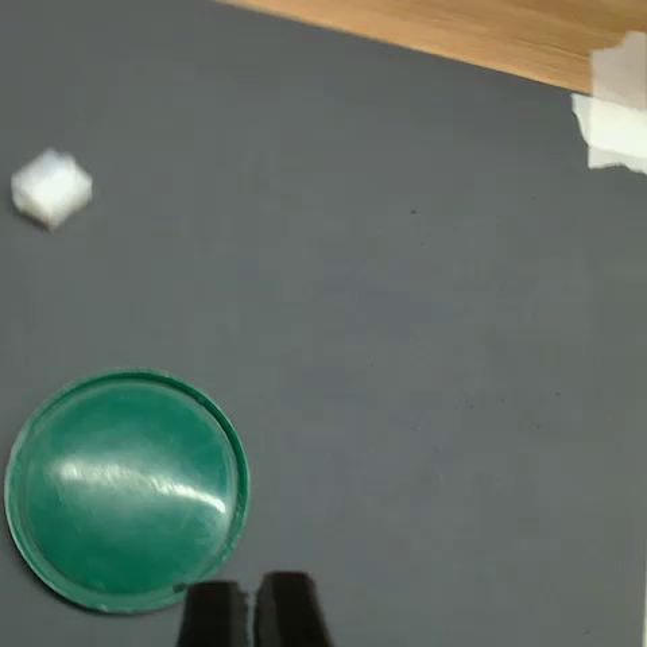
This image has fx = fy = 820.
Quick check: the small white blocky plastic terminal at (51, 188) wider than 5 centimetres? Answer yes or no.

no

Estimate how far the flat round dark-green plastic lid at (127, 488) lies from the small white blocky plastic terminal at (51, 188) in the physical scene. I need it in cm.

13.2 centimetres

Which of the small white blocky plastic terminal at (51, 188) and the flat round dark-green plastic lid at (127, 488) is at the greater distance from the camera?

the small white blocky plastic terminal

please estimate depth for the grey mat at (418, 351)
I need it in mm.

346 millimetres

